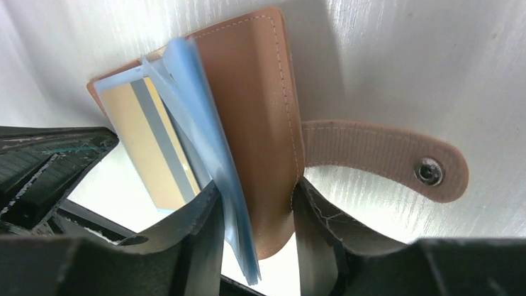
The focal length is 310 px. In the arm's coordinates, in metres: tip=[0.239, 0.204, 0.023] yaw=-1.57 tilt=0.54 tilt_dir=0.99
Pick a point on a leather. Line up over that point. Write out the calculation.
Leather: at (242, 45)
Spot straight below the gripper: (259, 181)
Error right in the image ~ -0.005 m
Error up in the image ~ 0.065 m
Image right, in the arm's axes = (cos(yaw), sin(yaw)) = (cos(-1.57), sin(-1.57)) = (0.001, -1.000)
Image up, in the arm's axes = (-sin(yaw), cos(yaw)) = (1.000, 0.001)
Move = error right * image right + error up * image up = -0.005 * (0.001, -1.000) + 0.065 * (1.000, 0.001) = (0.065, 0.005) m
Target = tip + move = (0.239, 0.204) + (0.065, 0.005) = (0.304, 0.209) m
Distance to move = sqrt(0.065**2 + 0.005**2) = 0.065 m
Already lined up (within 0.02 m)? 0.065 >= 0.02, so no
